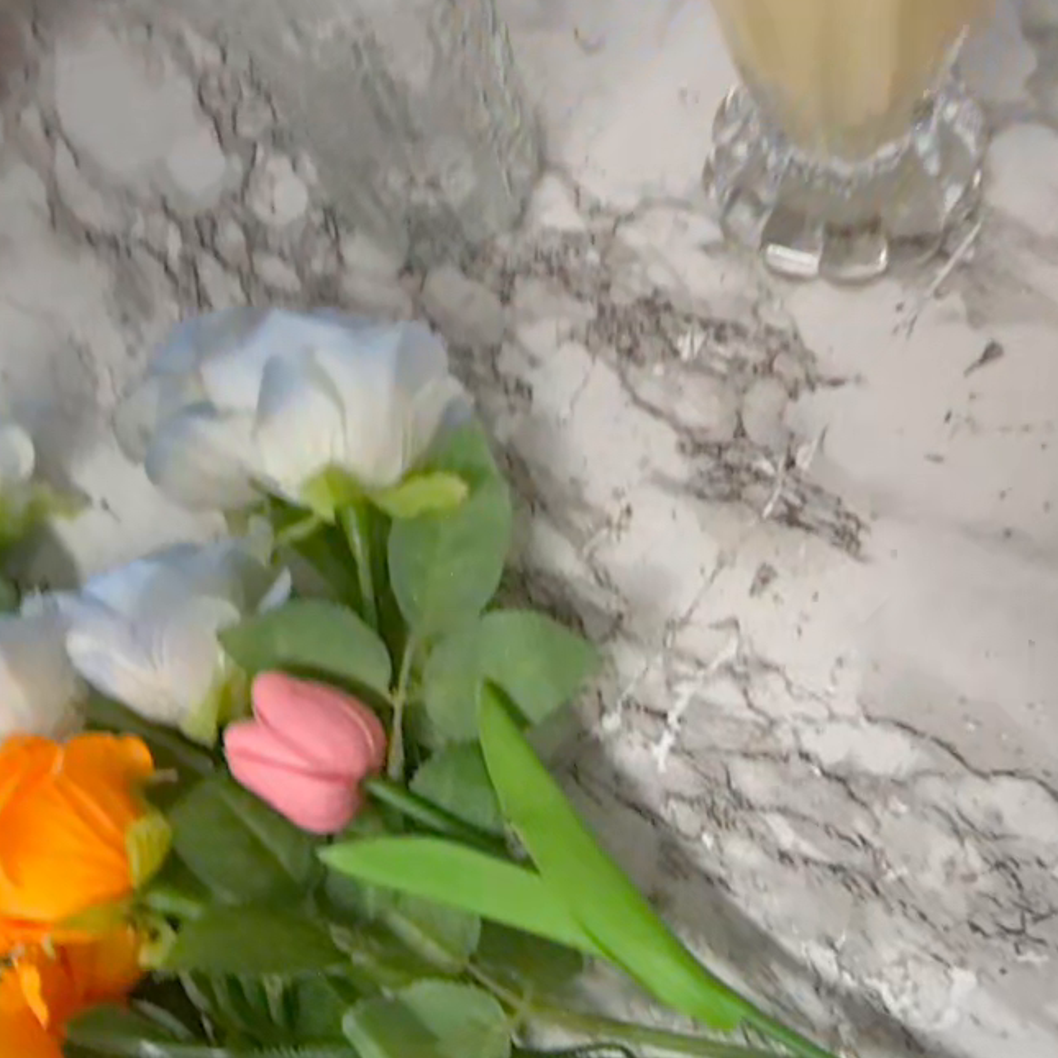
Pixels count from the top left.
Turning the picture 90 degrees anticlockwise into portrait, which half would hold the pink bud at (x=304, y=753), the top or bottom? Bottom
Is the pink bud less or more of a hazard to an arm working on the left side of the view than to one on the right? More
